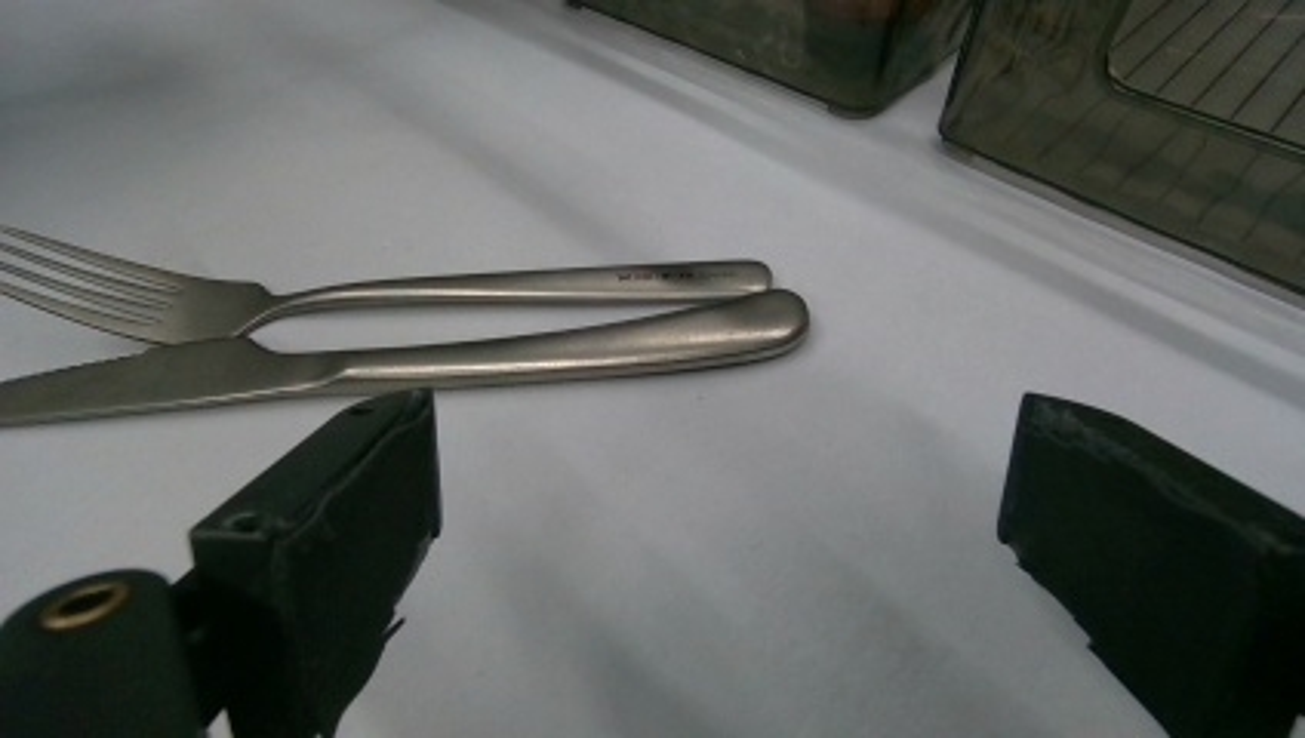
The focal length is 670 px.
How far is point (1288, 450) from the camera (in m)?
0.130
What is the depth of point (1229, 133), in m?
0.142
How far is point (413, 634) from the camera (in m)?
0.119
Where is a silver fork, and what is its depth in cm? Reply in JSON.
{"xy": [146, 302], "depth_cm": 17.6}
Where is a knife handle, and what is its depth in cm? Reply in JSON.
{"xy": [737, 330], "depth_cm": 15.3}
